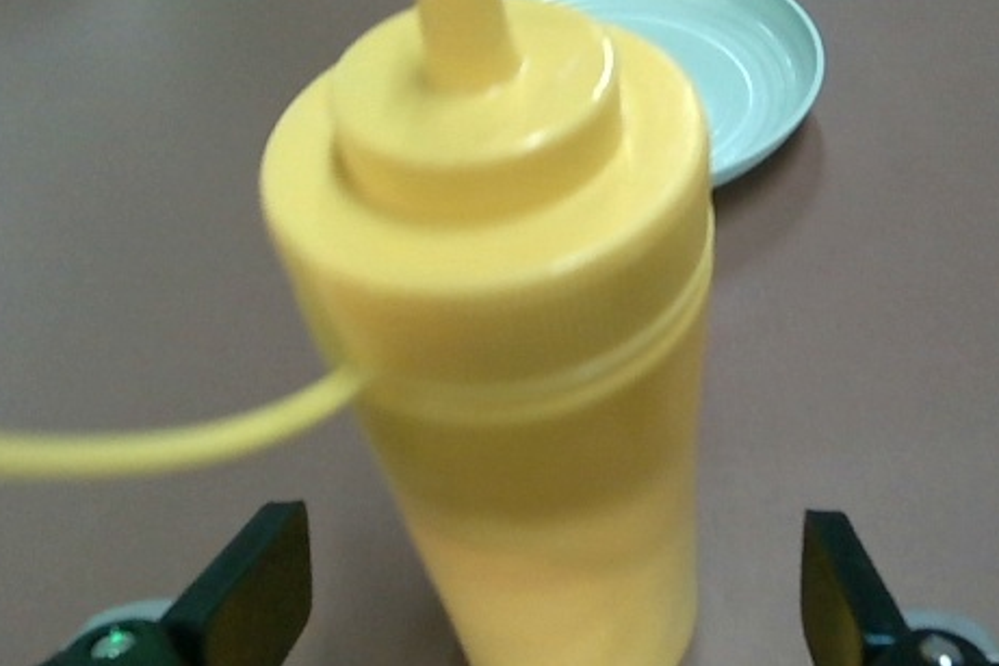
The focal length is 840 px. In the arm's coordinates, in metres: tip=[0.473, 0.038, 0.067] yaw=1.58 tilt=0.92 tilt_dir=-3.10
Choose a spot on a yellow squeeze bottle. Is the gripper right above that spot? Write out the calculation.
Yellow squeeze bottle: at (497, 350)
Spot straight below the gripper: (563, 528)
Offset right in the picture: about 0.000 m
Offset up in the picture: about -0.016 m, after correcting for the viewing angle (in raw pixels, the point is above the landing spot)
Picture right, in the arm's axes = (cos(yaw), sin(yaw)) = (cos(1.58), sin(1.58)) = (-0.009, 1.000)
Picture up, in the arm's axes = (-sin(yaw), cos(yaw)) = (-1.000, -0.009)
Move = offset right * picture right + offset up * picture up = 0.000 * (-0.009, 1.000) + (-0.016) * (-1.000, -0.009) = (0.016, 0.000) m
Goal = tip + move = (0.473, 0.038) + (0.016, 0.000) = (0.489, 0.038) m
Distance to move = sqrt(0.016^2 + 0.000^2) = 0.016 m
Lined up (within 0.02 m)? 0.016 < 0.02, so yes
